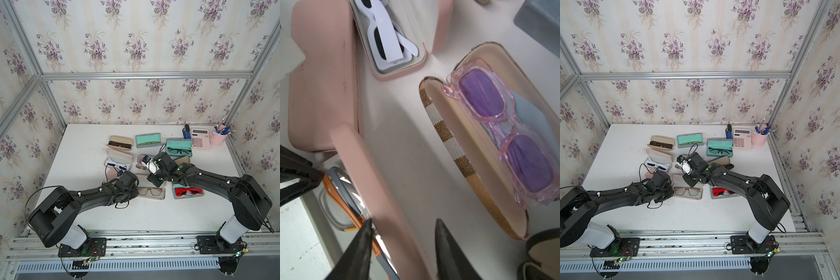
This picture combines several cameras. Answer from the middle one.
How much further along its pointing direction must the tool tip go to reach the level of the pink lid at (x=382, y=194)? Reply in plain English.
About 7 mm, forward only.
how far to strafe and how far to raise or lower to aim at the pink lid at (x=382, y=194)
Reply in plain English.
Slide 11 mm to the left and 19 mm up.
